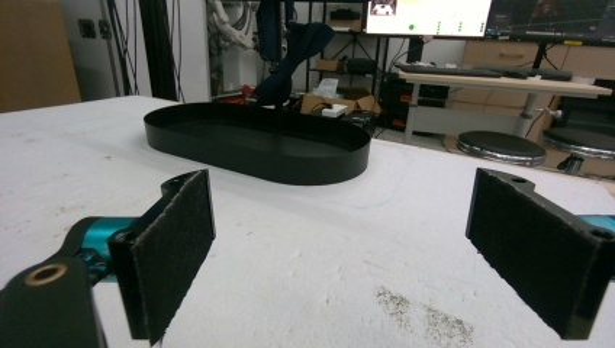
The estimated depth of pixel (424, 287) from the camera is 184 mm.
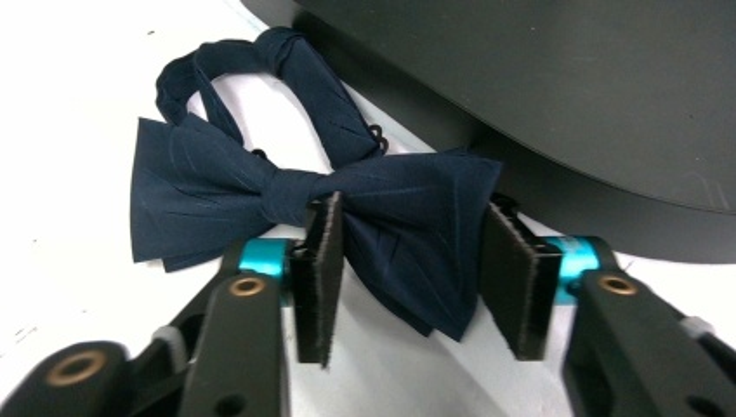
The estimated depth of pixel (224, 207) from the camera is 104 mm.
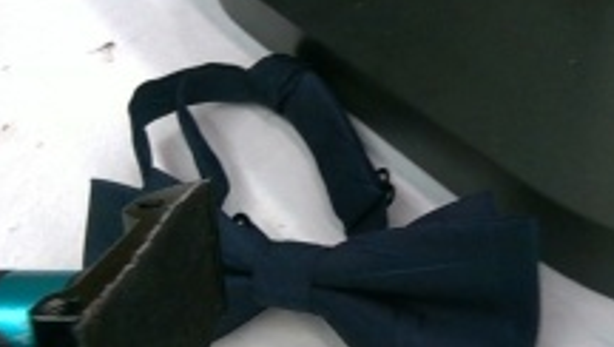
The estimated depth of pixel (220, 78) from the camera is 213 mm.
